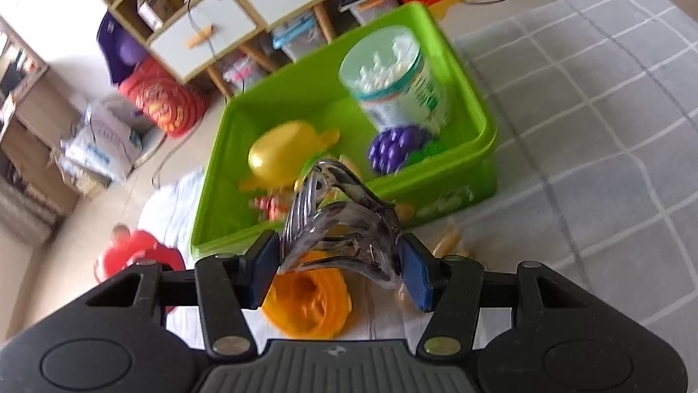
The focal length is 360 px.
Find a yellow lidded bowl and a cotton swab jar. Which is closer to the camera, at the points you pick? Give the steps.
Yellow lidded bowl: pixel (280, 154), depth ≈ 31.9 cm
Cotton swab jar: pixel (395, 85), depth ≈ 25.3 cm
Comparison: 25.3 < 31.9
Closer to the camera: cotton swab jar
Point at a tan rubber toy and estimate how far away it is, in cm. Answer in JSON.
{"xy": [448, 240], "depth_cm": 20.3}
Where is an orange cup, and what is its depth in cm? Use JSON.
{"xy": [308, 298], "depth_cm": 25.6}
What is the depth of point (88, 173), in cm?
155.0
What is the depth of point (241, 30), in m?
1.066
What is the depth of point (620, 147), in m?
0.195
